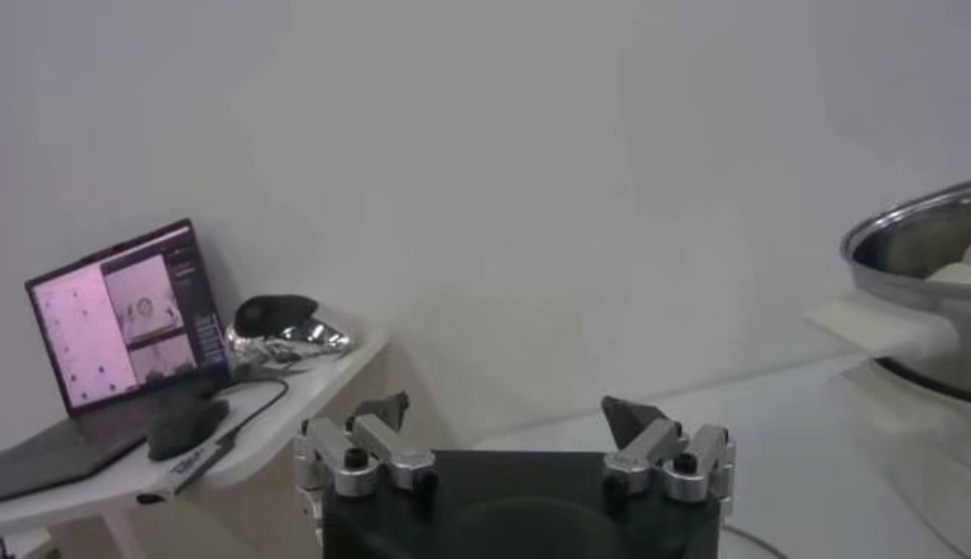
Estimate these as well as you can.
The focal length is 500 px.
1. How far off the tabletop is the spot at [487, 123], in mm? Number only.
431
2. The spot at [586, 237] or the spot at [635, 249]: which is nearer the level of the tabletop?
spot at [635, 249]
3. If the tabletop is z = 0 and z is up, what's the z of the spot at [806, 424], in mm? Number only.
0
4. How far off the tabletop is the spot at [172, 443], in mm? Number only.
227
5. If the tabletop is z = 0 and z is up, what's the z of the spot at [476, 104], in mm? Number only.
459
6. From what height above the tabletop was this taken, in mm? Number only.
372
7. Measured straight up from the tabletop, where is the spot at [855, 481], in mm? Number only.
0
